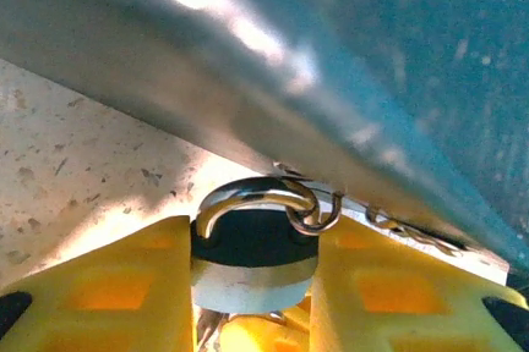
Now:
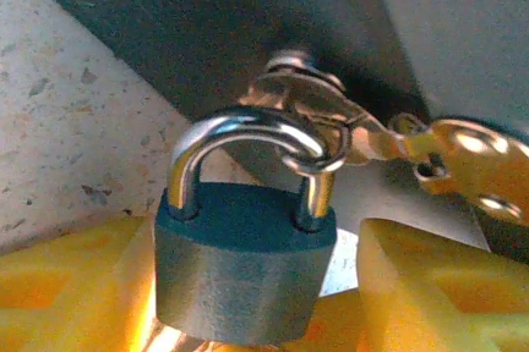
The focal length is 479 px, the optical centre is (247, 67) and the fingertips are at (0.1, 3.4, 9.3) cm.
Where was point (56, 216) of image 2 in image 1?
[122, 193]
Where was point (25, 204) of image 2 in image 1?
[100, 182]
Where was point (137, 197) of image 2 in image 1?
[181, 181]
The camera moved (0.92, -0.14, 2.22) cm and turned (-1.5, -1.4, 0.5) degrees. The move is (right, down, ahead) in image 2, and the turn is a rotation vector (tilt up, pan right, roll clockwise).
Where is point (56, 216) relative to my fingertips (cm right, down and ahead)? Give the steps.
In image 1: (122, 193)
Lens distortion: small
Without the rotation = (122, 193) rotated by (1.5, 1.4, -0.5) degrees = (136, 180)
Parallax in x = 136 - 56 = 80 px
Pixels from centre = 136 - 247 = -111 px
Depth = (focal length · move right - pixels from centre · move ahead) / parallax = (479 · 0.92 - (-111) · 2.22) / 80 = (440.68 - (-246.42)) / 80 = 687.1 / 80 = 8.6 cm
Right of the camera = (x - centre x) · depth / focal length = (56 - 247) · 8.6 / 479 = -3.4 cm
Down from the camera = (y - centre y) · depth / focal length = (216 - 67) · 8.6 / 479 = 2.7 cm
From the fingertips = (right, down, depth) - fingertips = (-3.4, 2.7, 8.6) - (0.1, 3.4, 9.3) = (-3.5, -0.7, -0.7) cm
Between the fingers? maybe
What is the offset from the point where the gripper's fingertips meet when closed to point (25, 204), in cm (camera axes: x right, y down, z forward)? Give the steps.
In image 1: (100, 182)
Lens distortion: small
Without the rotation = (100, 182) rotated by (1.5, 1.4, -0.5) degrees = (114, 169)
Parallax in x = 114 - 25 = 89 px
Pixels from centre = 114 - 247 = -133 px
Depth = (focal length · move right - pixels from centre · move ahead) / parallax = (479 · 0.92 - (-133) · 2.22) / 89 = (440.68 - (-295.26)) / 89 = 735.94 / 89 = 8.3 cm
Right of the camera = (x - centre x) · depth / focal length = (25 - 247) · 8.3 / 479 = -3.8 cm
Down from the camera = (y - centre y) · depth / focal length = (204 - 67) · 8.3 / 479 = 2.4 cm
From the fingertips = (right, down, depth) - fingertips = (-3.8, 2.4, 8.3) - (0.1, 3.4, 9.3) = (-3.9, -1.0, -1.0) cm
Between the fingers? maybe
